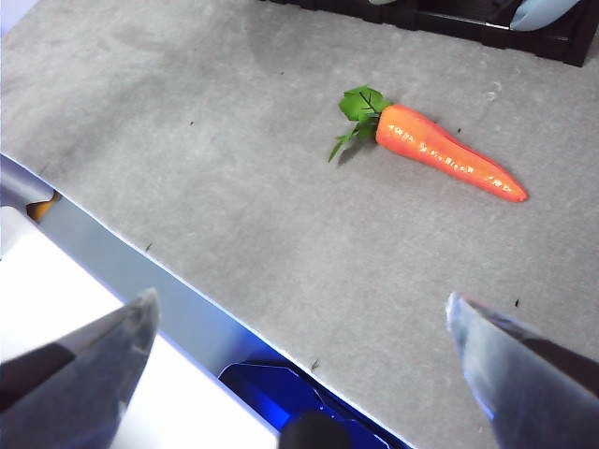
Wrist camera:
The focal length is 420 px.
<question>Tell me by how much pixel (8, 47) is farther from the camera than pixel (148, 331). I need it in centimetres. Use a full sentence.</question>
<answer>Relative to the camera, pixel (8, 47) is deeper than pixel (148, 331) by 58.9 centimeters.</answer>
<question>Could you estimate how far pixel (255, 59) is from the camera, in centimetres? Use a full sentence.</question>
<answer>In camera coordinates, pixel (255, 59) has a depth of 51.6 centimeters.</answer>
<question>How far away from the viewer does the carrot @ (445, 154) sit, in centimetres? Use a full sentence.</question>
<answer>From where the picture was taken, the carrot @ (445, 154) is about 36.2 centimeters away.</answer>
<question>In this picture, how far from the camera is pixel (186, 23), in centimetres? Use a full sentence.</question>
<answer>The distance from the camera to pixel (186, 23) is 58.7 centimeters.</answer>
